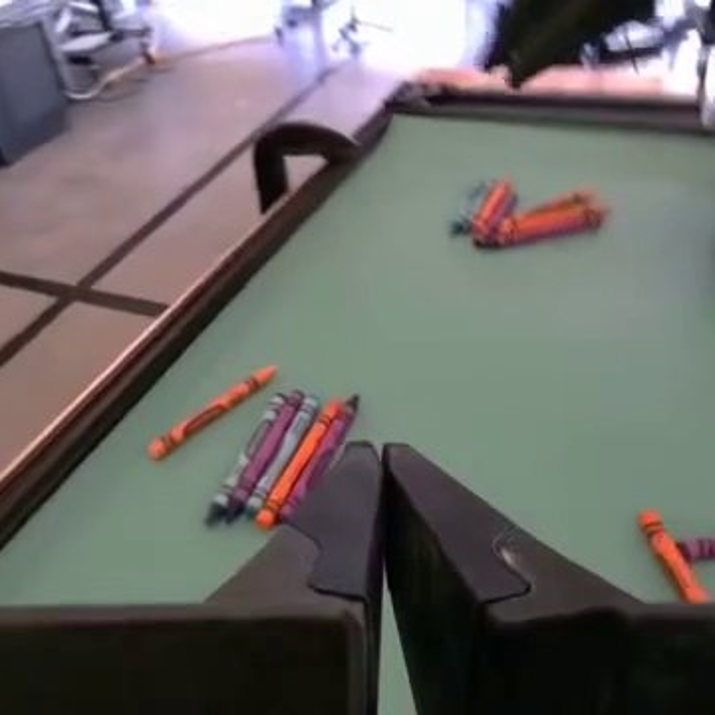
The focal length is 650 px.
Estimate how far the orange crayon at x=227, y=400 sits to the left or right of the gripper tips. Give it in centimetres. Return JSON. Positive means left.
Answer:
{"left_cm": 6.9}
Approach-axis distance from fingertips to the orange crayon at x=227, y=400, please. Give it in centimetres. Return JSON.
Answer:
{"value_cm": 27.2}
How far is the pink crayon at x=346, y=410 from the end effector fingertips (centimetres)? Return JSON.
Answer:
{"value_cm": 26.6}
